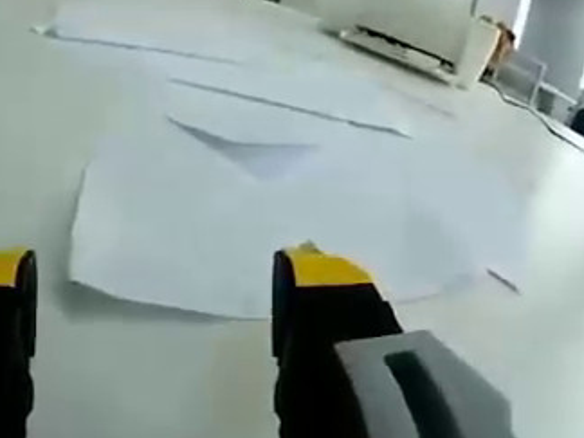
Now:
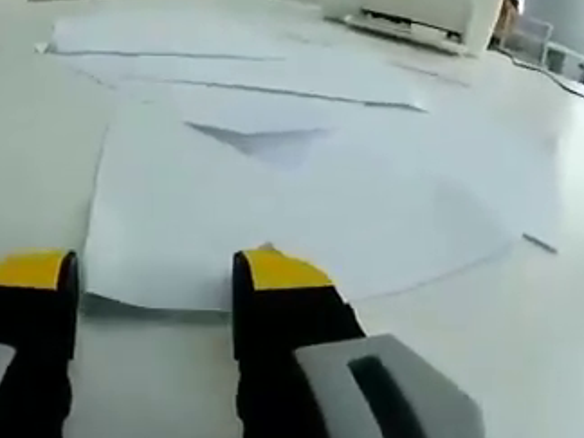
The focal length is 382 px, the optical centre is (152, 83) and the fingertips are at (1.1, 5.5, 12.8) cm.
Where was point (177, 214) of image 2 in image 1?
[163, 215]
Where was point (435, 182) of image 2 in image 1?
[411, 210]
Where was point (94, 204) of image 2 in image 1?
[83, 197]
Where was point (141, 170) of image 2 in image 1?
[131, 167]
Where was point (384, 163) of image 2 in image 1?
[364, 185]
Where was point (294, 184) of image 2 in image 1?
[277, 197]
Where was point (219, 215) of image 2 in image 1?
[203, 219]
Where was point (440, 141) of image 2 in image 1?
[420, 170]
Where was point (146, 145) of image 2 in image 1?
[138, 143]
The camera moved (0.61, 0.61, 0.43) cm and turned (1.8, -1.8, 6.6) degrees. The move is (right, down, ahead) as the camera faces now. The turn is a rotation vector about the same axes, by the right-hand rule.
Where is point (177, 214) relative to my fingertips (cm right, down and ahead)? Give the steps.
Match in image 1: (163, 215)
Lens distortion: small
With the camera's turn undone = (163, 215) rotated by (-1.8, 1.8, -6.6) degrees = (191, 226)
Disparity in x = 191 − 177 = 14 px
Pixels from centre = 191 − 152 = 39 px
Depth = (focal length × move right − pixels from centre × move ahead) ÷ disparity = (382 × 0.61 − 39 × 0.43) ÷ 14 = (233.02 − 16.77) ÷ 14 = 216.25 ÷ 14 = 15.4 cm
Right of the camera ≈ 1.0 cm
Down from the camera ≈ 5.6 cm
From the fingertips = (right, down, depth) − fingertips = (1.0, 5.6, 15.4) − (1.1, 5.5, 12.8) = (-0.1, 0.1, 2.6) cm
Between the fingers? no
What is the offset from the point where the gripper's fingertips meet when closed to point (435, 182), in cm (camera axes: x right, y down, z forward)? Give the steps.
Match in image 1: (411, 210)
Lens distortion: too large to triangulate
Depth by eye ≈ 17.1 cm
Right of the camera ≈ 16.4 cm
Down from the camera ≈ 5.8 cm
From the fingertips = (right, down, depth) − fingertips = (16.4, 5.8, 17.1) − (1.1, 5.5, 12.8) = (15.3, 0.3, 4.3) cm
Between the fingers? no
